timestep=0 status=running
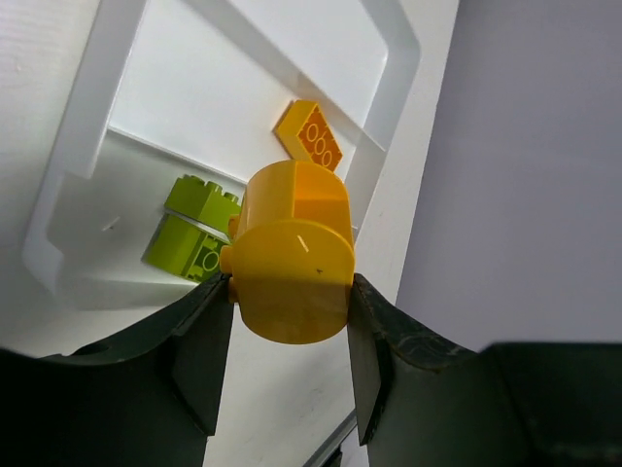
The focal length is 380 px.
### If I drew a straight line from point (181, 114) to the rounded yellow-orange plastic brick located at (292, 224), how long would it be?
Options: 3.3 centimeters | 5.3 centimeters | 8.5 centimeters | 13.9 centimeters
13.9 centimeters

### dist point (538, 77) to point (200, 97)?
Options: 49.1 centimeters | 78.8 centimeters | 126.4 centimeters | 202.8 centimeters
49.1 centimeters

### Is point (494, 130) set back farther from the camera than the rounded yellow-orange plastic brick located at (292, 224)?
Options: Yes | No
Yes

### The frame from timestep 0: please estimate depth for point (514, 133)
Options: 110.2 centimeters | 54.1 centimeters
54.1 centimeters

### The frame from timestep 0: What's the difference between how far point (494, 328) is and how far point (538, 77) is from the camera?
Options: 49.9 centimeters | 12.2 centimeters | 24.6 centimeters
12.2 centimeters

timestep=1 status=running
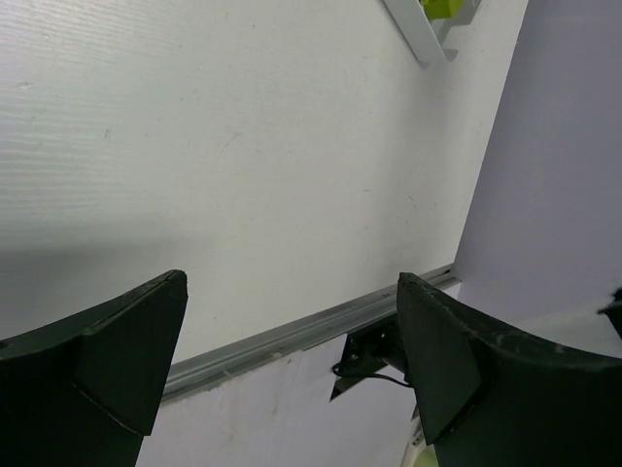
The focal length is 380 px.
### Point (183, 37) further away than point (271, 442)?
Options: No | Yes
No

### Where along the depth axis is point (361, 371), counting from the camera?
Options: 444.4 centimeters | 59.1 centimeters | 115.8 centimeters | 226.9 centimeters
59.1 centimeters

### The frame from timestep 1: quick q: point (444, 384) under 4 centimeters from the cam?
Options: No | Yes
No

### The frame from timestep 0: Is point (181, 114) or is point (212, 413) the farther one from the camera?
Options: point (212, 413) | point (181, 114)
point (181, 114)

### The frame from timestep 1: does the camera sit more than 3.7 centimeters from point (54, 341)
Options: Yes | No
Yes

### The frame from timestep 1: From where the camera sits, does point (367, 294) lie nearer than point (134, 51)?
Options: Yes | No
No

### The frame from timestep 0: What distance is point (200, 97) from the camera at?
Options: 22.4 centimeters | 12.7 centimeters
22.4 centimeters

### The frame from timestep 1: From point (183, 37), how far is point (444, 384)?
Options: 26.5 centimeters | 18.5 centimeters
26.5 centimeters

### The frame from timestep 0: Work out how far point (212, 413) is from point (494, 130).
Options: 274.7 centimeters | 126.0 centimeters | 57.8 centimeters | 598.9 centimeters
57.8 centimeters

